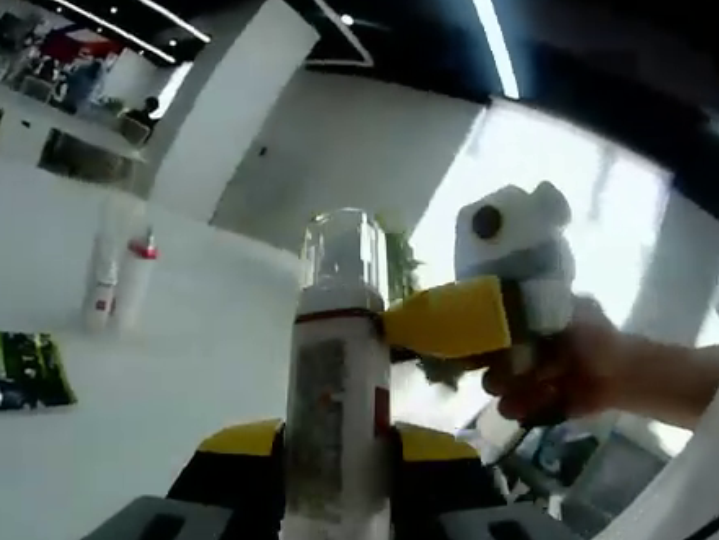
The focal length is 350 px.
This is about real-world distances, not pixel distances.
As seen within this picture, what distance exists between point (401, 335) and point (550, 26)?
2635mm

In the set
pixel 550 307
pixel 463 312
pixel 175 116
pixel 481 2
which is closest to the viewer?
pixel 463 312

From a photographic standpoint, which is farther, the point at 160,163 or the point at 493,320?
the point at 160,163

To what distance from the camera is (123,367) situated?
1.128ft

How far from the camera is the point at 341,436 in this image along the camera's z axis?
0.09 meters

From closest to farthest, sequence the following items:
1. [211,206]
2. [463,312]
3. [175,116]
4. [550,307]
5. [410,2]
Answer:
[463,312] → [550,307] → [410,2] → [175,116] → [211,206]

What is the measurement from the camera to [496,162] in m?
2.50

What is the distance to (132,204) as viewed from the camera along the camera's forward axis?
361 mm

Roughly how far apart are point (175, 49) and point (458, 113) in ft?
15.32

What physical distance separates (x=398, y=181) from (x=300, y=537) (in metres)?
2.88

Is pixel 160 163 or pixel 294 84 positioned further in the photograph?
pixel 294 84

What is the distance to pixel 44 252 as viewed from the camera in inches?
16.28

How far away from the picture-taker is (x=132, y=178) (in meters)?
2.18

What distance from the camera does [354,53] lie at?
3.02m

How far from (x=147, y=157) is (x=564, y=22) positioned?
3418 mm

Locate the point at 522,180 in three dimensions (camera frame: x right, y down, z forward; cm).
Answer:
(126.2, -68.3, 239.0)

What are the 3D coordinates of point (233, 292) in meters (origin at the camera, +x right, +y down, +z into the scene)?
(-0.305, 0.056, 0.802)

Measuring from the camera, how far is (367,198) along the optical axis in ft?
9.53

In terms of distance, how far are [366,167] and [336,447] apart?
9.943ft

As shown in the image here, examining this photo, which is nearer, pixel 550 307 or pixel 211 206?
pixel 550 307

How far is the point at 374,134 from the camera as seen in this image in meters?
2.98

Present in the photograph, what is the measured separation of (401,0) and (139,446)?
3109mm

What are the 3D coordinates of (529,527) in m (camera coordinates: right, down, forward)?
(0.037, 0.055, 0.052)
